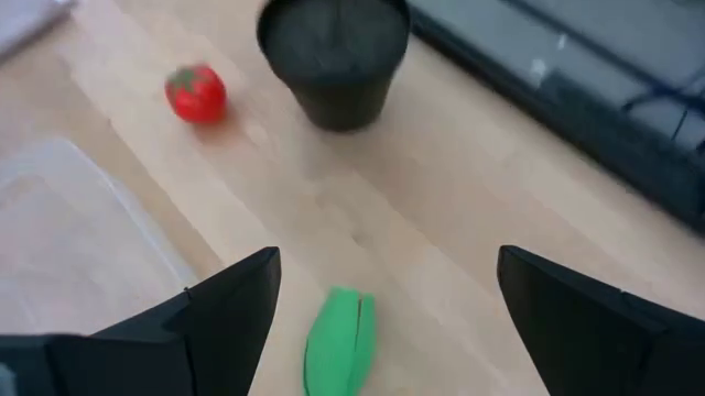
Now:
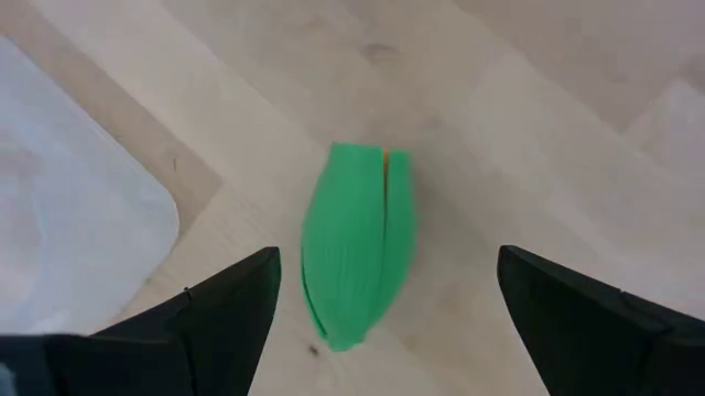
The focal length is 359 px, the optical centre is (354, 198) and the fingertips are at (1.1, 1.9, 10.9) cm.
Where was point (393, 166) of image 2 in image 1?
[365, 302]
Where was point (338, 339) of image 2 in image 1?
out of view
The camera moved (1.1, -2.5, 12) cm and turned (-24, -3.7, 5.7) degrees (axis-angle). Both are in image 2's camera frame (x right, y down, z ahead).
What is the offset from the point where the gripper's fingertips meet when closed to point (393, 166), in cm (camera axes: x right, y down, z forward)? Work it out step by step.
Match in image 1: (365, 302)
Lens distortion: small
With the camera's turn undone = (365, 302) rotated by (24, 3.7, -5.7) degrees = (390, 146)
Parallax in y = 146 - 166 = -20 px
Pixels from centre = 146 - 198 = -52 px
Depth = (focal length * move down - pixels from centre * move ahead) / parallax = (359 * (-2.5) - (-52) * 12) / (-20) = (-897.5 - (-624)) / (-20) = -273.5 / (-20) = 13.7 cm
Right of the camera = (x - centre x) * depth / focal length = (393 - 354) * 13.7 / 359 = 1.5 cm
Down from the camera = (y - centre y) * depth / focal length = (166 - 198) * 13.7 / 359 = -1.2 cm
Offset = (right, down, depth) - fingertips = (1.5, -1.2, 13.7) - (1.1, 1.9, 10.9) = (0.4, -3.1, 2.8) cm
Between the fingers? no
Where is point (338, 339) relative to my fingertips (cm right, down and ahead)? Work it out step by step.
Match in image 1: out of view, so can't triangulate
Depth by eye: about 14.2 cm
Right of the camera = (x - centre x) * depth / focal length = (338 - 354) * 14.2 / 359 = -0.6 cm
Down from the camera = (y - centre y) * depth / focal length = (339 - 198) * 14.2 / 359 = 5.6 cm
Offset = (right, down, depth) - fingertips = (-0.6, 5.6, 14.2) - (1.1, 1.9, 10.9) = (-1.7, 3.7, 3.3) cm
Between the fingers? no
